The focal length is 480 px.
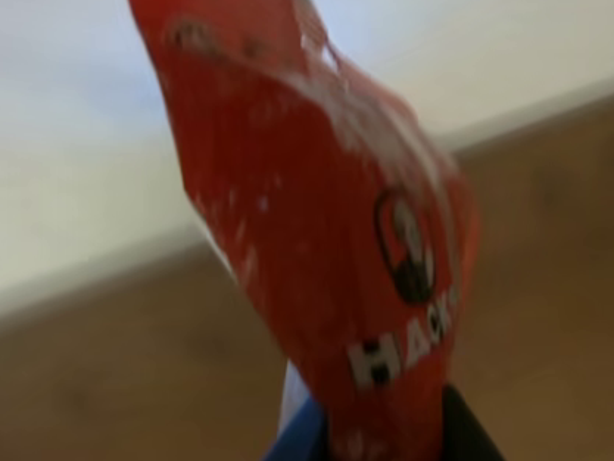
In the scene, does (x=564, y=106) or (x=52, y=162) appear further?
(x=564, y=106)

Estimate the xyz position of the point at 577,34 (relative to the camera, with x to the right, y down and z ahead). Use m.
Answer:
(0.266, -0.194, 0.441)

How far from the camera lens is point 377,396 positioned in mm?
67

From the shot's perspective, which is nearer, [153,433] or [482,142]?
[153,433]

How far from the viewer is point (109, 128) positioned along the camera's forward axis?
15.28 inches

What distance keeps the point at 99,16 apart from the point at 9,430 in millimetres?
322

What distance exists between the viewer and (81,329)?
441mm

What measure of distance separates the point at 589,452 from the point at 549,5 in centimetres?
38.5

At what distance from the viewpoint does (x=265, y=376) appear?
39.1cm

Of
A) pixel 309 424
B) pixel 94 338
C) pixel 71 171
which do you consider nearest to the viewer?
pixel 309 424

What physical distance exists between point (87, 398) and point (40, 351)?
6.6 centimetres

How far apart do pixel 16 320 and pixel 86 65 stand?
0.793 ft

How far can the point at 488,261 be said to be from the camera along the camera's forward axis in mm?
405

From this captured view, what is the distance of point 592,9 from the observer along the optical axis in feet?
1.411

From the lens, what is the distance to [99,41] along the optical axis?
345mm

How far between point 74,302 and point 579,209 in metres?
0.468

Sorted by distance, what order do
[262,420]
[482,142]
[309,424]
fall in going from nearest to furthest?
[309,424] < [262,420] < [482,142]

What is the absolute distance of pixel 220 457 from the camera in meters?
0.366

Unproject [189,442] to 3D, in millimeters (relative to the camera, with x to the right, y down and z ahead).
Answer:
(-89, 162, 376)

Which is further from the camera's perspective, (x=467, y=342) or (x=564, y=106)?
(x=564, y=106)

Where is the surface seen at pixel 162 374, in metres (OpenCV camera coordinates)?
(-0.116, 0.118, 0.407)

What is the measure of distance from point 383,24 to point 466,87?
11.1 cm

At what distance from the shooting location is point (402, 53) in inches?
16.23
